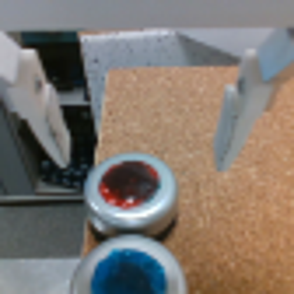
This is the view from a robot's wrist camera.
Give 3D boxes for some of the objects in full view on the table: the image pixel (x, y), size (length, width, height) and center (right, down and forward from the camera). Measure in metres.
1. silver blue-topped jar: [124, 194]; [0.065, 0.062, 0.040]; [-0.012, 0.041, 0.275] m

